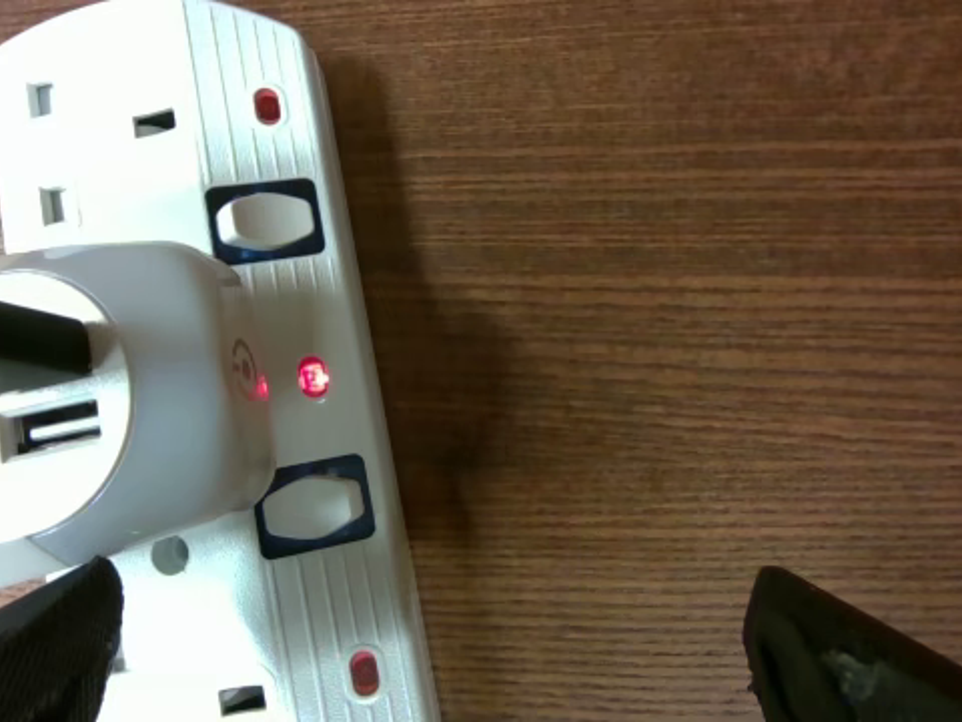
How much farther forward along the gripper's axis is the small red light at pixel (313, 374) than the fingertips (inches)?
Close to 1.4 in.
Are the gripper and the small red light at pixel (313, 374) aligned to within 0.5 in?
no
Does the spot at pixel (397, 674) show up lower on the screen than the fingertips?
Yes.
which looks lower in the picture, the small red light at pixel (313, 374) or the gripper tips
The gripper tips are lower in the picture.
